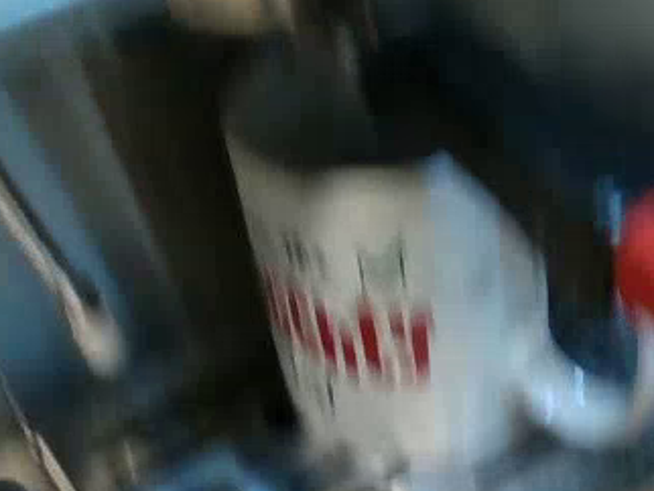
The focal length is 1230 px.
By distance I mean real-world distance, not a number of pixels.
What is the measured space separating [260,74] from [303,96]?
0.01 m

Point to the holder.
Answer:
(594, 72)

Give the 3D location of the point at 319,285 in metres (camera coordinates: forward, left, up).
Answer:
(0.302, 0.002, -0.010)

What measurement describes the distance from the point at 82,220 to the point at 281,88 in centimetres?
7.1

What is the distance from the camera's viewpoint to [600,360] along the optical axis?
0.35m

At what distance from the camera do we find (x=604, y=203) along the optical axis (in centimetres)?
18.8

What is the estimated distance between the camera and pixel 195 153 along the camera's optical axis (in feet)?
1.13

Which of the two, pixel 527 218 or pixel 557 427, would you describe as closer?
pixel 527 218

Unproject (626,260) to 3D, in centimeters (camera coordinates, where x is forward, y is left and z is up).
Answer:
(18.6, -4.6, -0.2)

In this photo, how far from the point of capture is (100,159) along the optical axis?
33.2cm

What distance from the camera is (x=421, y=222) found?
0.28 m

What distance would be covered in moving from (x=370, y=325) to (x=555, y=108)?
0.11 meters

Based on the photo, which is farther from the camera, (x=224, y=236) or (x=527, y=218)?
(x=224, y=236)

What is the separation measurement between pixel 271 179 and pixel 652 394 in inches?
4.40

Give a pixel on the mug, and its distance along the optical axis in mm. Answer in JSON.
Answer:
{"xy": [370, 315], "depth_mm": 303}

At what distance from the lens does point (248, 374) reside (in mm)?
368

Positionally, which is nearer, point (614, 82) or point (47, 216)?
point (47, 216)

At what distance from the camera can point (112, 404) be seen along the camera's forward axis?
14.45 inches

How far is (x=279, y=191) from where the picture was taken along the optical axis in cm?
29.1
